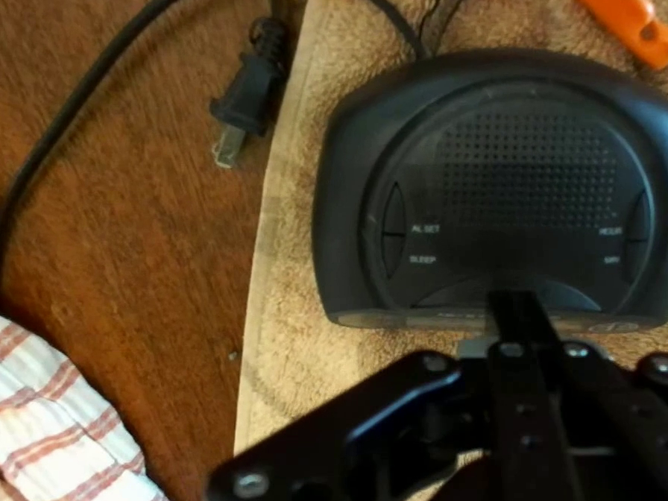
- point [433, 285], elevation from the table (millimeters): 39
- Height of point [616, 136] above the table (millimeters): 42
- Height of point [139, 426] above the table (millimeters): 0
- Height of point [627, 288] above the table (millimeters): 40
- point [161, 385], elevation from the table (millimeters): 0
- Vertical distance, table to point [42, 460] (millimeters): 25
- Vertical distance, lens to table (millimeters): 220
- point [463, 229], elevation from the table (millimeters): 41
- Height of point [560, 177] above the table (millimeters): 43
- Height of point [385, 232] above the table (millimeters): 39
